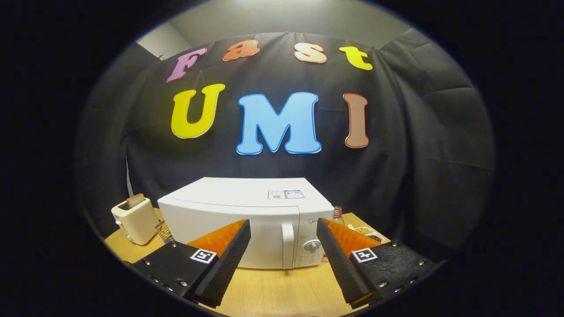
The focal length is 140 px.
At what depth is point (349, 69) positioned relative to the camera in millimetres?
576

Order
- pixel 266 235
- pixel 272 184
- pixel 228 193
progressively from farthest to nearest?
pixel 272 184 → pixel 228 193 → pixel 266 235

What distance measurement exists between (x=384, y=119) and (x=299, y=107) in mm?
463

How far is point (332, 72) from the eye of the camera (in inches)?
22.56

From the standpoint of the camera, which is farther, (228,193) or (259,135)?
(259,135)

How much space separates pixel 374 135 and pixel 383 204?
1.394ft

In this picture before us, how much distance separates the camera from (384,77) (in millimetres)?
560

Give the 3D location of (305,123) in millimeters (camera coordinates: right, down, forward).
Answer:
(83, -193, 577)

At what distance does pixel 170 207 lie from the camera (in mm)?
227

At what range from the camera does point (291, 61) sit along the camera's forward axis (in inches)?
22.18

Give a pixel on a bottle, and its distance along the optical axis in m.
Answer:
(337, 215), 0.305 m

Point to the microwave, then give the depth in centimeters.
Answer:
[246, 215], 24.3 centimeters

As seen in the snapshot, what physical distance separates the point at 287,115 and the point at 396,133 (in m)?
0.573

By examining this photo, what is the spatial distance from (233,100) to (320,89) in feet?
1.329

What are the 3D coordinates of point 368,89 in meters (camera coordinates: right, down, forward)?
(0.449, -0.466, 0.584)

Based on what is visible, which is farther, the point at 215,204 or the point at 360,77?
the point at 360,77

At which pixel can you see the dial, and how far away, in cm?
(312, 245), 26.9 cm

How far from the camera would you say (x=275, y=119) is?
1.870ft

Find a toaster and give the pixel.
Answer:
(134, 219)

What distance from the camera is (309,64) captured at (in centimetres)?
56.8

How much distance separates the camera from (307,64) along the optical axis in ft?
1.862

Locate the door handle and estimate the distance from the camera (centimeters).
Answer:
[287, 244], 24.4 centimeters

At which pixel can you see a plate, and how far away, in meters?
[368,233], 0.434 meters
